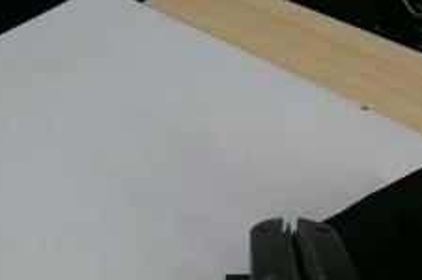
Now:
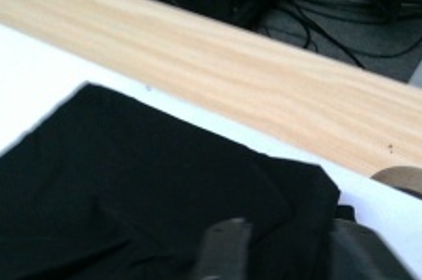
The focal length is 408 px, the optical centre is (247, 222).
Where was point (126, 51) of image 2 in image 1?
out of view
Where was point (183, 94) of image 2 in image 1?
out of view
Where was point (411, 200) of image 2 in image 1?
out of view
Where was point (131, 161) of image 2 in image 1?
out of view
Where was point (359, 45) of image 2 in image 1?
out of view
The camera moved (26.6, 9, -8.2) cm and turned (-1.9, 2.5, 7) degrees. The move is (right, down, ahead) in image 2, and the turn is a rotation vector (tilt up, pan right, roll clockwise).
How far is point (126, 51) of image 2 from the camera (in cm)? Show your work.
Match in image 1: out of view, so can't triangulate
Depth by eye: about 27.7 cm
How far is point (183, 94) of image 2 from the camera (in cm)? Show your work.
Match in image 1: out of view, so can't triangulate
Depth by eye: about 25.1 cm
